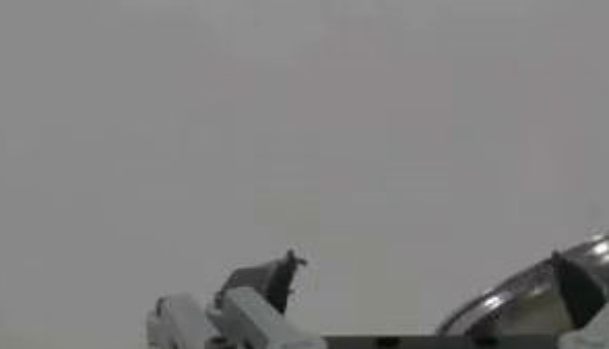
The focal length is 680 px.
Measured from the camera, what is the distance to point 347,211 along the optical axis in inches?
25.97

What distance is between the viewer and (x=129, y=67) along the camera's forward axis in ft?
2.18

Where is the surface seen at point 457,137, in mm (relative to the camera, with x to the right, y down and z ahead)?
(153, -37, 666)

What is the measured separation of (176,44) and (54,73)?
0.375 ft

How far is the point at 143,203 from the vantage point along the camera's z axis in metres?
0.66

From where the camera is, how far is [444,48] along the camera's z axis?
0.67m

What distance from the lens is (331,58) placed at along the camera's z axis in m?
0.67

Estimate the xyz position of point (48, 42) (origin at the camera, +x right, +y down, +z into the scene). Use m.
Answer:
(-0.239, -0.126, 0.664)

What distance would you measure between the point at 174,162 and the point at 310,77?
0.15 m

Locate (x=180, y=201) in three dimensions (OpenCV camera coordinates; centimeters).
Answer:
(-11.3, 2.4, 65.8)

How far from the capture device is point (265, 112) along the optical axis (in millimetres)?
665

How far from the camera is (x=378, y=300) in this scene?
65.4cm

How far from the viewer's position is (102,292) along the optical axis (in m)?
0.65

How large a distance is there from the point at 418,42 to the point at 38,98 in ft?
1.20

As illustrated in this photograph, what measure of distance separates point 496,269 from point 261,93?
28.6cm

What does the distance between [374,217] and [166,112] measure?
22.2cm

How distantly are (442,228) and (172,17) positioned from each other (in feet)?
1.09

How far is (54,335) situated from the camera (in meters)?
0.65
